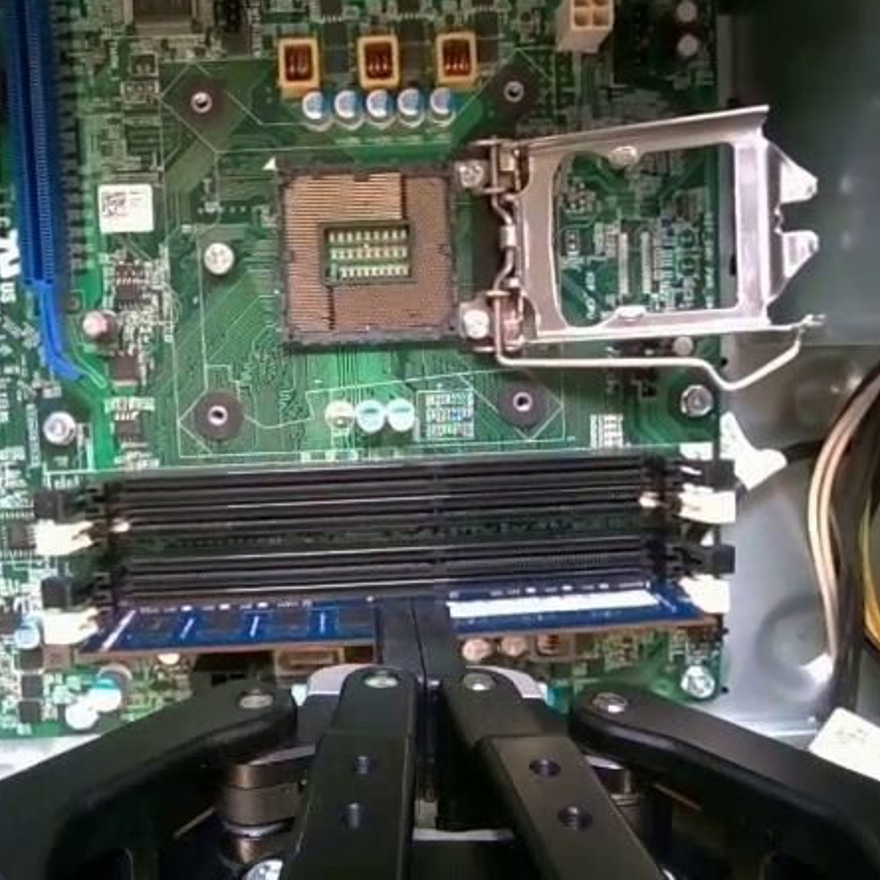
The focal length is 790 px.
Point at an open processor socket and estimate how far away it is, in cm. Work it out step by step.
Pixel: (359, 250)
Endpoints: (365, 170), (370, 341)
Apparent size = sqrt((370 - 365)**2 + (341 - 170)**2) = 171 px
Real size ~ 4.1 cm
Distance = focal length * real size / apparent size = 790 * 4.1 / 171 = 18.9 cm
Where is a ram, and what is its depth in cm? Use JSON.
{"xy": [238, 629], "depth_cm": 17.3}
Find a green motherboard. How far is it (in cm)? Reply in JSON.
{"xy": [217, 383], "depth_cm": 19.2}
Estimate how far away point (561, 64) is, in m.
0.186
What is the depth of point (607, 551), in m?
0.191
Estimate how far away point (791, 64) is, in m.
0.172
